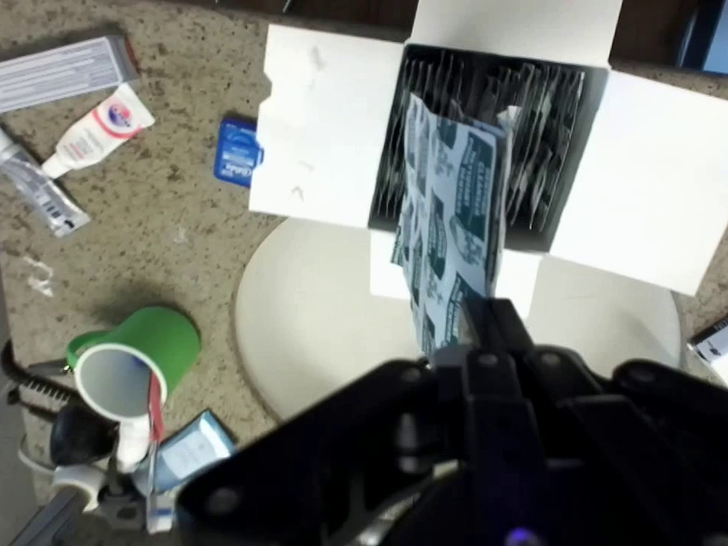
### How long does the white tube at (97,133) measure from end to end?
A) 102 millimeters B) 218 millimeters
A

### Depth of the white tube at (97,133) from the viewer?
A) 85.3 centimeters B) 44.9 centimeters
B

